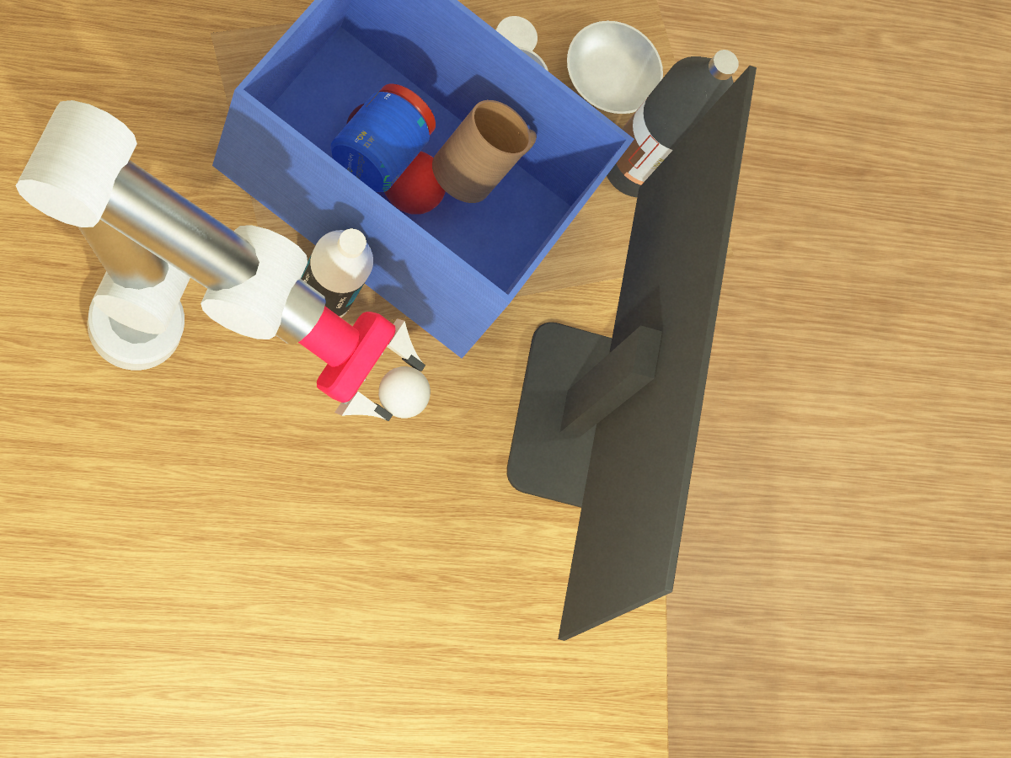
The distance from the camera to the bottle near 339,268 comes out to 2.02 m.
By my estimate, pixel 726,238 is 1.85 m from the camera.
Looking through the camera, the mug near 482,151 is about 2.10 m away.
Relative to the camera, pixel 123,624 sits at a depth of 2.00 m.
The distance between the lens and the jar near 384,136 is 2.08 m.
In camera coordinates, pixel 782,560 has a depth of 2.96 m.
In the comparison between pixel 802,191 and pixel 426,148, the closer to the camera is pixel 426,148.
